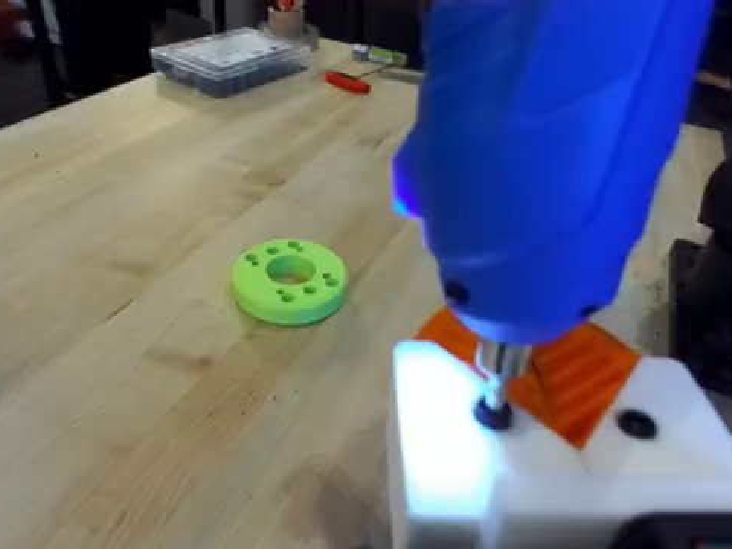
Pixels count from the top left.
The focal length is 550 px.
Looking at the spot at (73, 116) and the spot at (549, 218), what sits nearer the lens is the spot at (549, 218).
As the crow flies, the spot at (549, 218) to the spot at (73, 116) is 70 centimeters.
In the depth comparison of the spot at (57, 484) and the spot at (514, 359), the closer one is the spot at (514, 359).
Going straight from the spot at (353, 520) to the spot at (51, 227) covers 36 centimeters.
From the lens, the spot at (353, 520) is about 30 centimeters away.
